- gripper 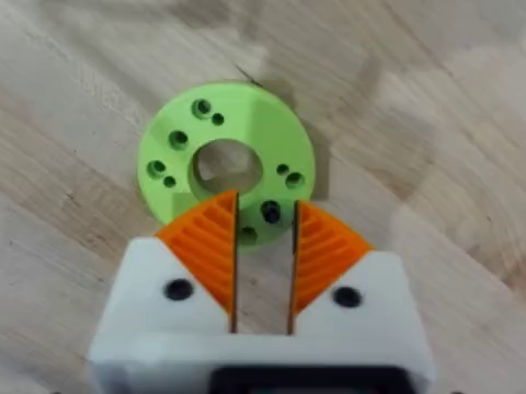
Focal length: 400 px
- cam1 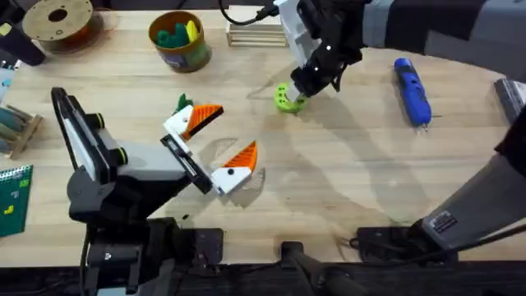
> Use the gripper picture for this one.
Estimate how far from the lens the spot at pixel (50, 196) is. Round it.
22 centimetres
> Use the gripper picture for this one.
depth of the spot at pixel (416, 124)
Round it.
21 centimetres
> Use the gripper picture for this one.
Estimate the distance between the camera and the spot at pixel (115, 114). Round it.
21 centimetres
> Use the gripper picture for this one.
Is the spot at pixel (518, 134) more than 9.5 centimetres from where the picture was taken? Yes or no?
yes
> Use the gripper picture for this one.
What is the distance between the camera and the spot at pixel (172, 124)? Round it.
19 centimetres
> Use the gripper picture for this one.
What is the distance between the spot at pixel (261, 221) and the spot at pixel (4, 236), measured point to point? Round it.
15 centimetres
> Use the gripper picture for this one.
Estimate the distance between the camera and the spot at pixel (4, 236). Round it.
23 centimetres
